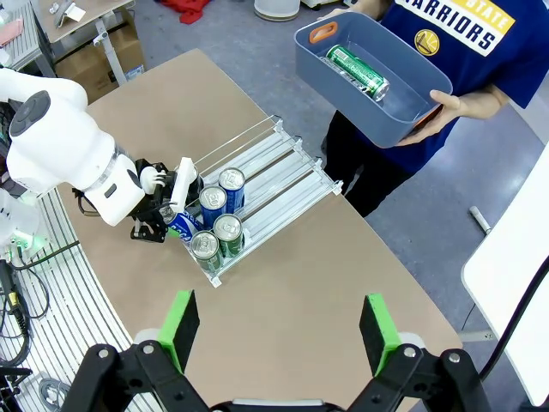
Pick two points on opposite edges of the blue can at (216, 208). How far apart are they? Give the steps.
True size ~ 4.7 cm
Edges: (201, 208), (226, 208)
Size in pixels = 226 - 201 = 25 px
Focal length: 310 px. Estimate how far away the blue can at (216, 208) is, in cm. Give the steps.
Distance from the camera = focal length * true size / size in pixels = 310 * 4.7 / 25 = 58.3 cm
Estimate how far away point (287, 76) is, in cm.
204.1
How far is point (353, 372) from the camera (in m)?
0.59
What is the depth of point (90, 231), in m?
0.66
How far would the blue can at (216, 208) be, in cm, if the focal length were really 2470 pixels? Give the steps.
Distance from the camera = focal length * true size / size in pixels = 2470 * 4.7 / 25 = 464.4 cm
